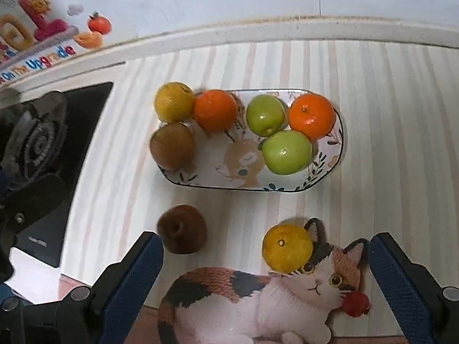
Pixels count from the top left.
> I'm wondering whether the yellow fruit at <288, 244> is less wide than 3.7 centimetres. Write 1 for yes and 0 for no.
0
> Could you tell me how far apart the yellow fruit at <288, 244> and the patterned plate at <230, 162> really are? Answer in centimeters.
Approx. 15.7 centimetres
